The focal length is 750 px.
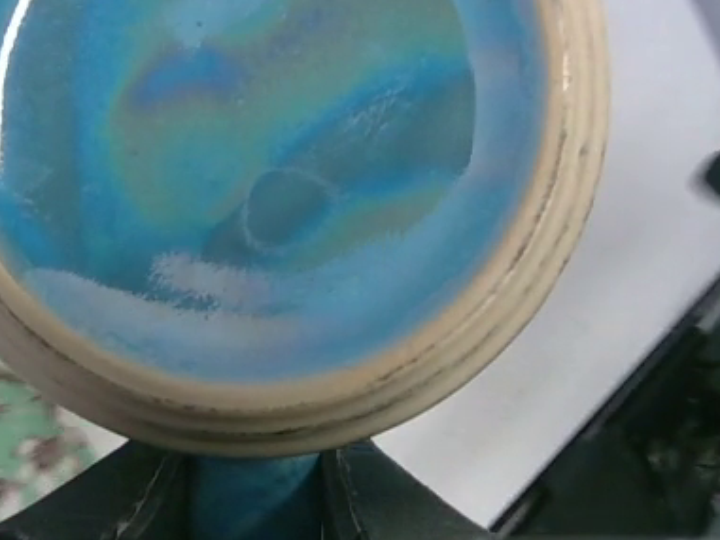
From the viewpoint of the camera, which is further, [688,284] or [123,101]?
[688,284]

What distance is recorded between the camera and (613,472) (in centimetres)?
59.5

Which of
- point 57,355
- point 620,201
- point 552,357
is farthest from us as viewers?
point 620,201

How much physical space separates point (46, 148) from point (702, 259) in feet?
2.316

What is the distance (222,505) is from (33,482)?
0.324 m

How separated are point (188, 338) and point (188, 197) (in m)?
0.017

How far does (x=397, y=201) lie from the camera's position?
3.52 inches

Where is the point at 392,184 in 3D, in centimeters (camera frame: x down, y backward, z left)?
(-1.0, -9.0, -0.4)

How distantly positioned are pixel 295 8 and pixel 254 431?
0.050m

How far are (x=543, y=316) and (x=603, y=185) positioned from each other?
0.136 meters

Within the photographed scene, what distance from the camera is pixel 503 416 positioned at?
0.543 metres

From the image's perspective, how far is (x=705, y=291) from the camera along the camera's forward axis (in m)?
0.697

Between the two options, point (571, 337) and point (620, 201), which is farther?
point (620, 201)

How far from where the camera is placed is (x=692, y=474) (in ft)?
2.079

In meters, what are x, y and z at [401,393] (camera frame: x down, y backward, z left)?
(0.014, -0.085, -0.005)

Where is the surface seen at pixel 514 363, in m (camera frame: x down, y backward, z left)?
(0.069, -0.557, -0.113)

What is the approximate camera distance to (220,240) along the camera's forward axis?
0.285 ft

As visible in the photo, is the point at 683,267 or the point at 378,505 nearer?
the point at 378,505

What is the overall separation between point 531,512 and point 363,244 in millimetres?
505

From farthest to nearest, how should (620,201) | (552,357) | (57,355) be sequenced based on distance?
(620,201)
(552,357)
(57,355)

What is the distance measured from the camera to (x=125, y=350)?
8.3 cm

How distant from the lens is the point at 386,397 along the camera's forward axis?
0.085 meters

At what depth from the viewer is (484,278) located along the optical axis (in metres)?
0.087
